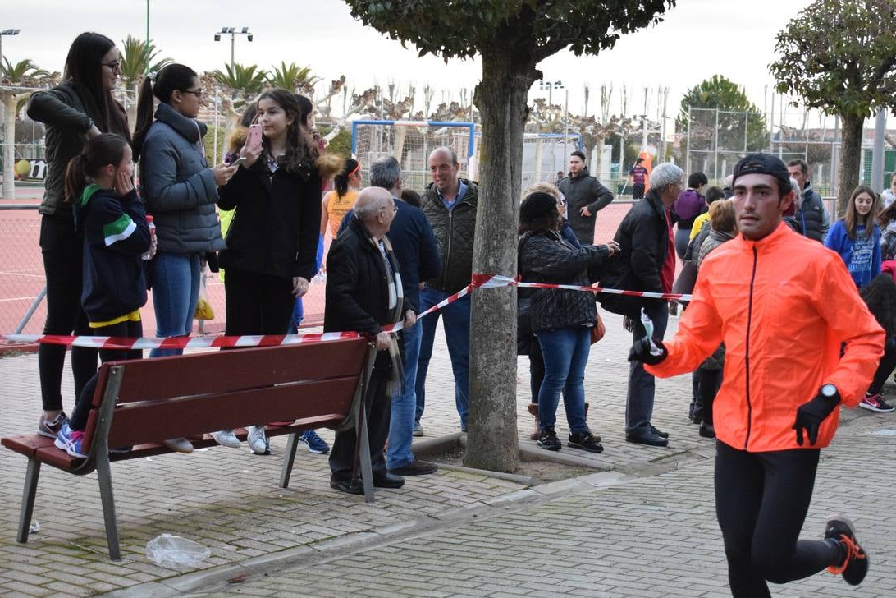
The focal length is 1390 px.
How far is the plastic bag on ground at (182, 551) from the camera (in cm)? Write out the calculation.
Edges: (147, 543), (207, 559)
True size ~ 29.6 cm
Size in pixels = sqrt((207 - 147)**2 + (559 - 543)**2) = 62 px
Depth = focal length * true size / size in pixels = 1390 * 29.6 / 62 = 663.6 cm
